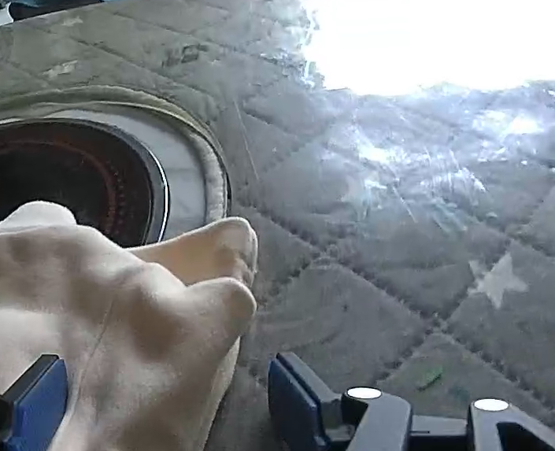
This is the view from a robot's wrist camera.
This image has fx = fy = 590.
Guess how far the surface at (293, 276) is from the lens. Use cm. 21.5 cm
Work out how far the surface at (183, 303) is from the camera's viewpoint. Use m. 0.165 m
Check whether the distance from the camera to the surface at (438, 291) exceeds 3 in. Yes
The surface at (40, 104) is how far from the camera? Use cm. 35.7 cm
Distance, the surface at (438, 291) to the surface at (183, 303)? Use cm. 9.2 cm
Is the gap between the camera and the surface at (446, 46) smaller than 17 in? Yes
